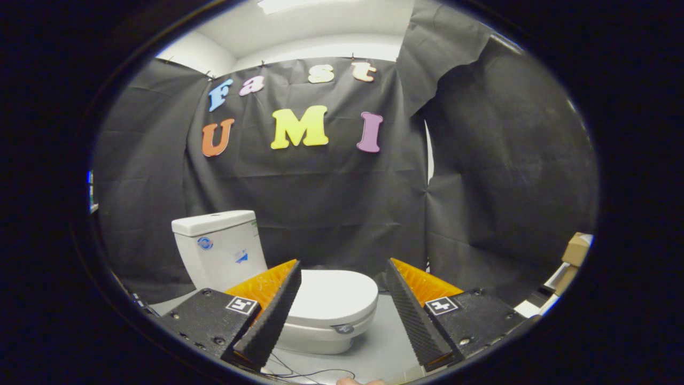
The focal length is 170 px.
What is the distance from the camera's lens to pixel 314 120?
1071 millimetres

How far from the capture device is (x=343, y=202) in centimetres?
116.3

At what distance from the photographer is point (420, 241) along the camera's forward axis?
1040 millimetres

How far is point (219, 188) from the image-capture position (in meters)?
1.029

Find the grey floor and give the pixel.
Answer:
(385, 343)

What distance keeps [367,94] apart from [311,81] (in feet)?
1.550

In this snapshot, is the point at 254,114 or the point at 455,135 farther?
the point at 254,114

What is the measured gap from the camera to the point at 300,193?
1.126 metres

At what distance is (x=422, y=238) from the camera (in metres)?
1.036

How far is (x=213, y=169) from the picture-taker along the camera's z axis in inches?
39.72

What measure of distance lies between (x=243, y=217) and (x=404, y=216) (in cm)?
95.7

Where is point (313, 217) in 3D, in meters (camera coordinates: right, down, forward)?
(-0.228, 0.175, 1.154)

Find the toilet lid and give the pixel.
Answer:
(334,297)

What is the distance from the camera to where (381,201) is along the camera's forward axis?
1.171 meters

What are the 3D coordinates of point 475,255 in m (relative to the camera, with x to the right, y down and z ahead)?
(0.561, 0.302, 0.546)

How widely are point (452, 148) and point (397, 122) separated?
1.680ft

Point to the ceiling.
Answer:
[320, 32]

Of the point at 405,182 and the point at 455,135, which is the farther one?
the point at 405,182

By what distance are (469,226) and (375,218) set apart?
67.5 centimetres
